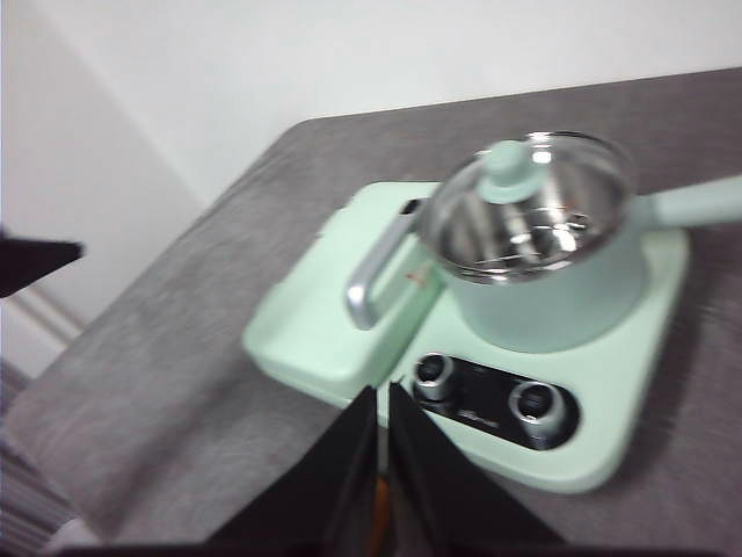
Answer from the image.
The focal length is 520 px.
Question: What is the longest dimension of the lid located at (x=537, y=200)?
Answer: 15.3 cm

